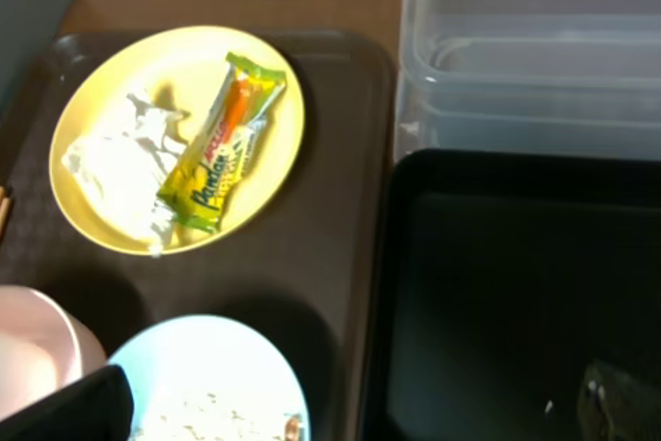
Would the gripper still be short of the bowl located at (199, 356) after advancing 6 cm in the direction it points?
yep

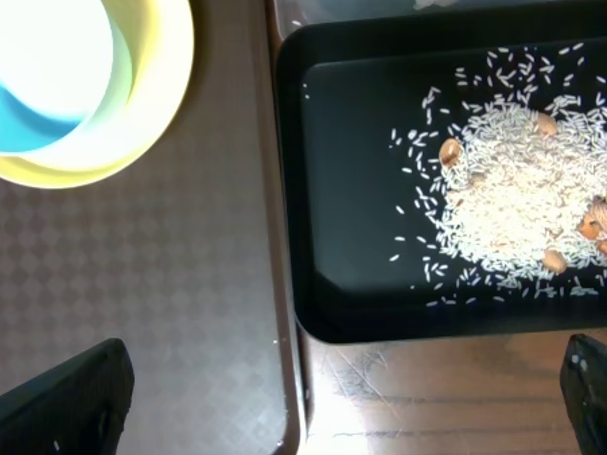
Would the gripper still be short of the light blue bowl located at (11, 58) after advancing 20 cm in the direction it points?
yep

